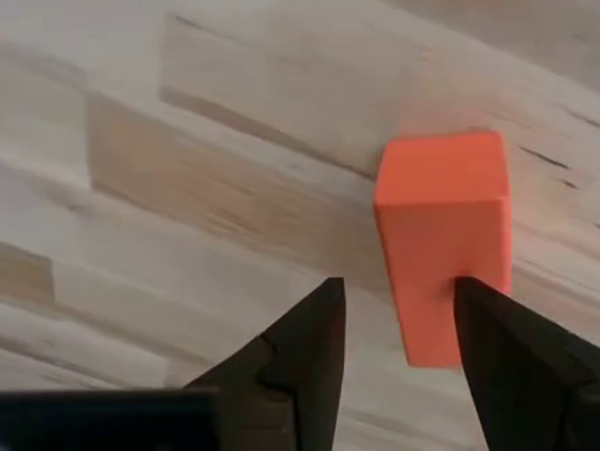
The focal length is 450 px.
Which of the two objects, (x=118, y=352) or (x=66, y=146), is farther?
(x=118, y=352)

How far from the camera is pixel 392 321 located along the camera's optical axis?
0.544 ft

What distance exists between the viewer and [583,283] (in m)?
0.132

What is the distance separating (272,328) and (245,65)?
7.1cm

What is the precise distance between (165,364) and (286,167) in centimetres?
13.4

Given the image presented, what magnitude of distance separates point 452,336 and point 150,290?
0.404 feet

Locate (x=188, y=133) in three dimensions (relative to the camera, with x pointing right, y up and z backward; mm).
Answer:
(-32, 27, -137)

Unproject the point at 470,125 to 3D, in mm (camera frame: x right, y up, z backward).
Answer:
(44, 26, -111)

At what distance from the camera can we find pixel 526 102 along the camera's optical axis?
103 mm

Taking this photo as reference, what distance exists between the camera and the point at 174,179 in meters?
0.150

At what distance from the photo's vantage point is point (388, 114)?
11.5 cm

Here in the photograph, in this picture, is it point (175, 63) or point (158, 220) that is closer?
point (175, 63)

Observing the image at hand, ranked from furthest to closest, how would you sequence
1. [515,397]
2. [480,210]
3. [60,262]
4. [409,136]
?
1. [60,262]
2. [409,136]
3. [480,210]
4. [515,397]

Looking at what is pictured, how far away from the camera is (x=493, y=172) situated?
96 millimetres

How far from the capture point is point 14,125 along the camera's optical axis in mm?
153

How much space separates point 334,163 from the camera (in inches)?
5.08

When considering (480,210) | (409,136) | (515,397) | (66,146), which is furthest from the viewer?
(66,146)

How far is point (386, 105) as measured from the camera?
11.4 cm

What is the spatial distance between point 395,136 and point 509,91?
0.031m

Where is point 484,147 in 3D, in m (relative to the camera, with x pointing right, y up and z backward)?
(0.045, 0.019, -0.105)

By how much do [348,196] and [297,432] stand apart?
0.084 m

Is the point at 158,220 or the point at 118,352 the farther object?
the point at 118,352
